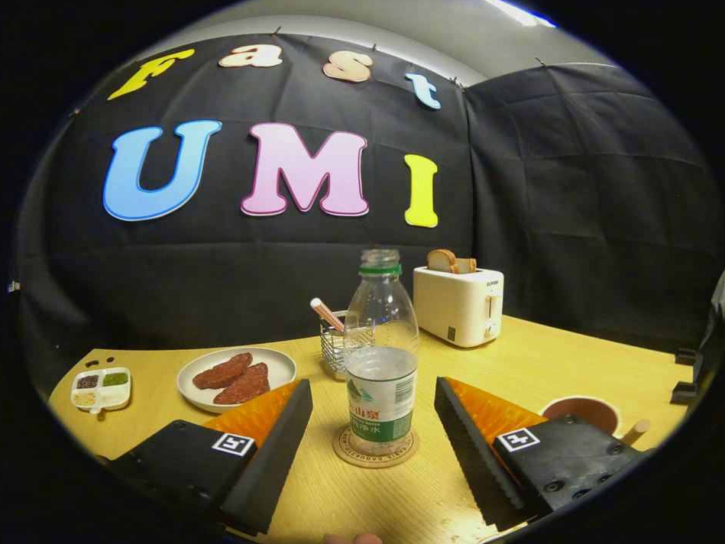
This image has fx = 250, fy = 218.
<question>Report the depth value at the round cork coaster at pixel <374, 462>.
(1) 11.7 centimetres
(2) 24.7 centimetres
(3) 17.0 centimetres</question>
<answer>3</answer>
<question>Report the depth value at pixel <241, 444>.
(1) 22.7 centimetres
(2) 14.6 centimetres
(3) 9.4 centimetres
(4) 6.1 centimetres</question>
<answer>4</answer>
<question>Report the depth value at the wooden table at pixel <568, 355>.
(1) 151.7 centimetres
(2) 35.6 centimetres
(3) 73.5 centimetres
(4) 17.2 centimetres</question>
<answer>2</answer>
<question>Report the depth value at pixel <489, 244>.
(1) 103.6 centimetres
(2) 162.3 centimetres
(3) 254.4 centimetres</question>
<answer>1</answer>
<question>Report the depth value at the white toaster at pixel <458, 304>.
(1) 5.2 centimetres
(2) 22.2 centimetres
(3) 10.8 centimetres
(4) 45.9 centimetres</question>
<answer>4</answer>
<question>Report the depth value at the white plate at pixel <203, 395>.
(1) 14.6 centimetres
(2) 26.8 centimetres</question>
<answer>2</answer>
